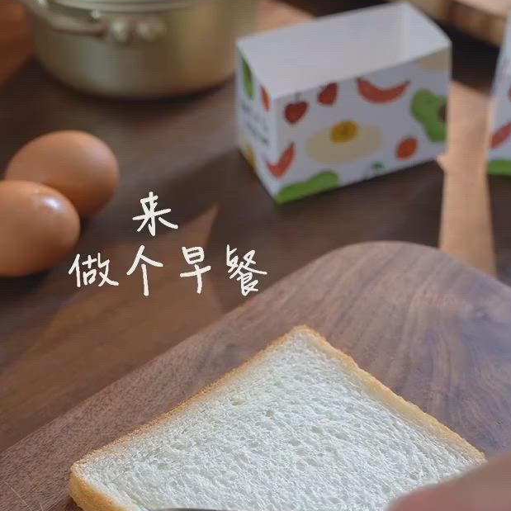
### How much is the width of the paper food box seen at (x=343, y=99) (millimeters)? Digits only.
91

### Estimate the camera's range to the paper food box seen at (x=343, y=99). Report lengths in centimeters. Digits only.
58.0

